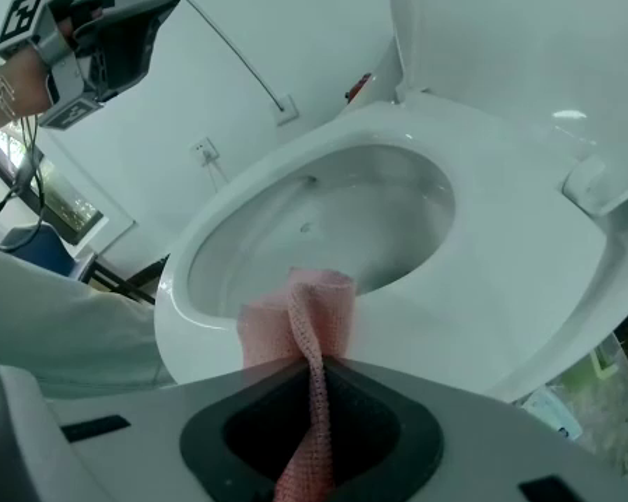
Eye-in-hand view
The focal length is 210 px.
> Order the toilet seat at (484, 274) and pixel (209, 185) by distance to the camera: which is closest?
the toilet seat at (484, 274)
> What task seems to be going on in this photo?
Someone seems to be wiping down a bathroom fixture.
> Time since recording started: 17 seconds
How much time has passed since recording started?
17 seconds
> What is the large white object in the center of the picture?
It is a toilet with its lid raised.
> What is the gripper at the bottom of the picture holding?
A pink cloth
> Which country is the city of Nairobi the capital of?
Nairobi is the capital of Kenya.
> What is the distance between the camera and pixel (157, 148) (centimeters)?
67.8 cm
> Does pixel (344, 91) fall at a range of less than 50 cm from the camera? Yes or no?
no
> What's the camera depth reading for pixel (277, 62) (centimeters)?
57.5 cm
